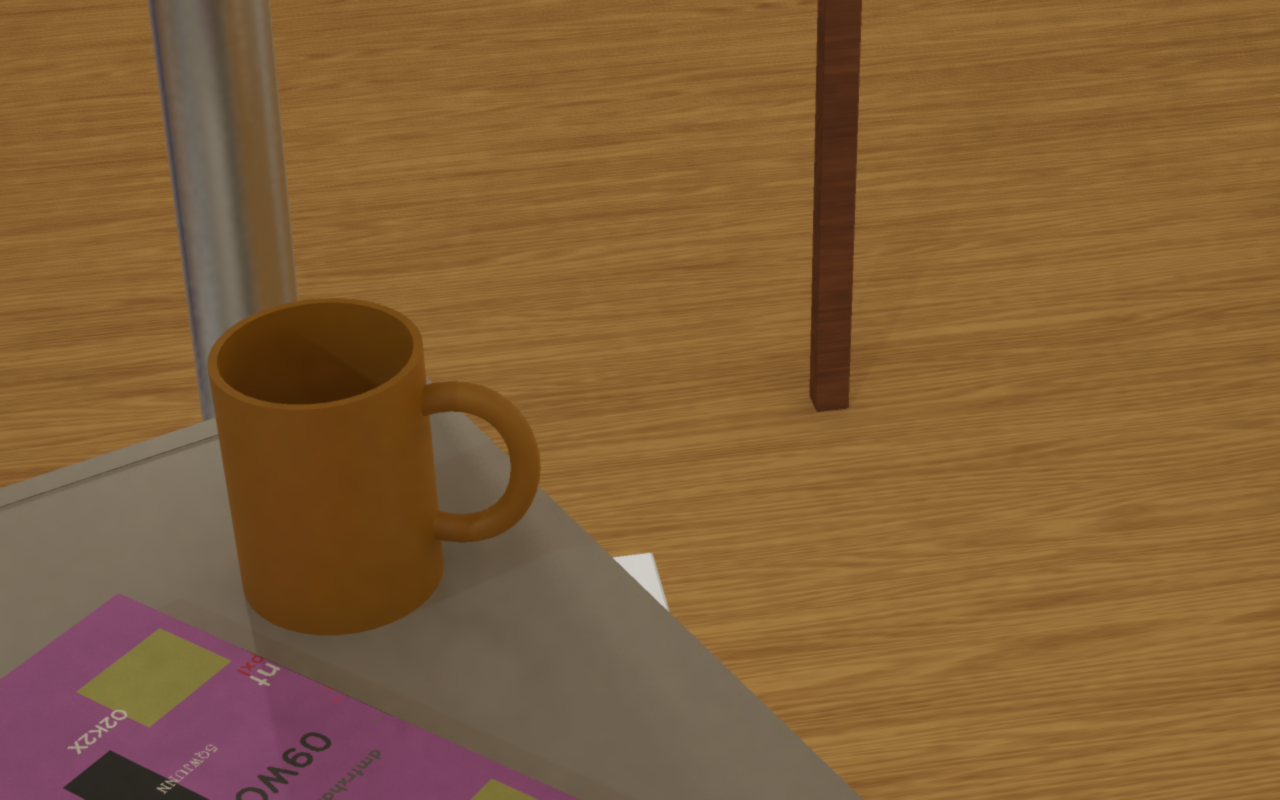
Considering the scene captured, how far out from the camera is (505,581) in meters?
0.72

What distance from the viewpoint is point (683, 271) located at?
372.8 cm

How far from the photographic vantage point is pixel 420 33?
465.8 cm

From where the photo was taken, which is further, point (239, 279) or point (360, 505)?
point (239, 279)

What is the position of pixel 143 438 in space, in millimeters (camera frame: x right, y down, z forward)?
(-779, 60, 3322)

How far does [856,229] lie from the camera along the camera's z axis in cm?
384.2

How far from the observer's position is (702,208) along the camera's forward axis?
392.7cm

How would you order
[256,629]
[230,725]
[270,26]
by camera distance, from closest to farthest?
[230,725] < [256,629] < [270,26]

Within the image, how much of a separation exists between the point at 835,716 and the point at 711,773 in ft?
6.96

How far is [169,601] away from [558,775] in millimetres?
163

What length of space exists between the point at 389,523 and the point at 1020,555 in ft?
7.91

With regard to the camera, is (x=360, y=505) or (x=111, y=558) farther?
(x=111, y=558)

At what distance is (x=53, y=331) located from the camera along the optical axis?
3.61 metres

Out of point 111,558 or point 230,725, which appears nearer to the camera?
point 230,725

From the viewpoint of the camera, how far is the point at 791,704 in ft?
9.03

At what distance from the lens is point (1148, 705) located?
2733 mm

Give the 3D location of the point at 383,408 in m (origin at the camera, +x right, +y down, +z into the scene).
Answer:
(-0.081, 0.003, 0.666)

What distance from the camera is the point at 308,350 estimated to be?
0.72m

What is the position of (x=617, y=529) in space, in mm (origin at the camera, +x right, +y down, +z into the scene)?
(-33, 189, 3087)

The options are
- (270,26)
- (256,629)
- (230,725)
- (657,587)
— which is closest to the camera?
(230,725)

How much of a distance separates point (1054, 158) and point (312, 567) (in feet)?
11.59

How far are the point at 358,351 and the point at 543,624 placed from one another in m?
0.11

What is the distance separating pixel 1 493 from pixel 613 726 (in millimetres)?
263
